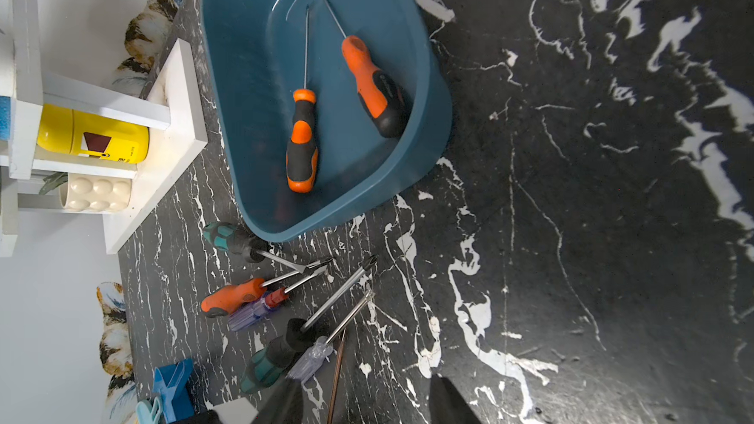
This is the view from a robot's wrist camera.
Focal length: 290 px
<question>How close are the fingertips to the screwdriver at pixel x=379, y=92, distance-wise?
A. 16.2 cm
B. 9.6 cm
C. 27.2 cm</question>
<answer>A. 16.2 cm</answer>
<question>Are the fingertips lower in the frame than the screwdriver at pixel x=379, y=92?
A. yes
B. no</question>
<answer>A. yes</answer>
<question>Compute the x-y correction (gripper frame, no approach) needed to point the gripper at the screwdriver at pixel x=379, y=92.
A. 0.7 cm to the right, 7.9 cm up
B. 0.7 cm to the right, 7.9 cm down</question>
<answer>A. 0.7 cm to the right, 7.9 cm up</answer>
